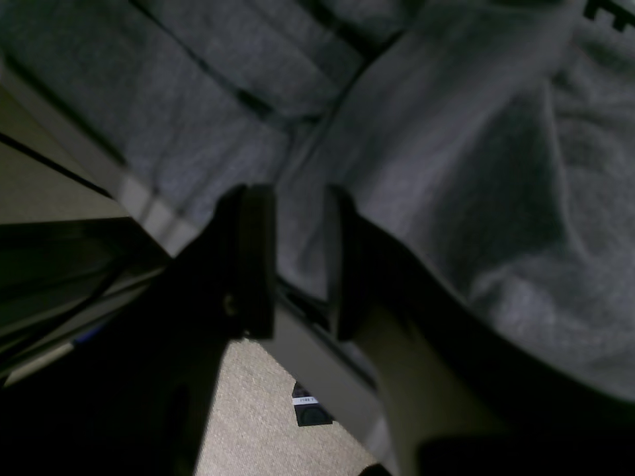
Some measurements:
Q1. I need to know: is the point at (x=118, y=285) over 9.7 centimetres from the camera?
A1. Yes

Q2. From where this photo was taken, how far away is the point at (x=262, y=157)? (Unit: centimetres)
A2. 18.8 centimetres

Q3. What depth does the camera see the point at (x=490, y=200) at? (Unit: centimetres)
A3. 18.3 centimetres

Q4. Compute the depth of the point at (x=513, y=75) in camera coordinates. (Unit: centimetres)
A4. 17.1 centimetres

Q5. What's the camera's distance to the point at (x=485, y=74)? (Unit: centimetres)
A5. 17.3 centimetres

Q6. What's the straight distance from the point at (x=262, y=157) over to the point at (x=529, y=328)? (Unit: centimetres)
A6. 16.1 centimetres

